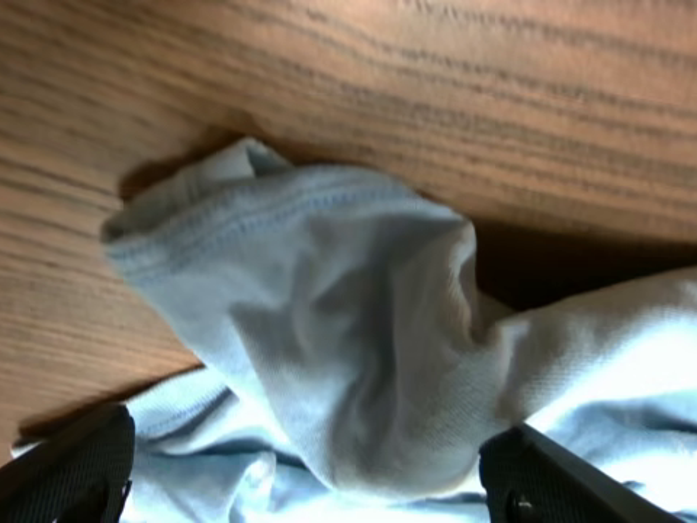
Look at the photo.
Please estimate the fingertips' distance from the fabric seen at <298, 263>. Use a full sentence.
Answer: Measured from the fingertips, the fabric seen at <298, 263> is 1.7in away.
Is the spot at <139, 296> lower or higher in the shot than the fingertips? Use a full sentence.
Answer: In the shot, the spot at <139, 296> appears higher than the fingertips.
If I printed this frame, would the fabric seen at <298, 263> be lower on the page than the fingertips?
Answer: No.
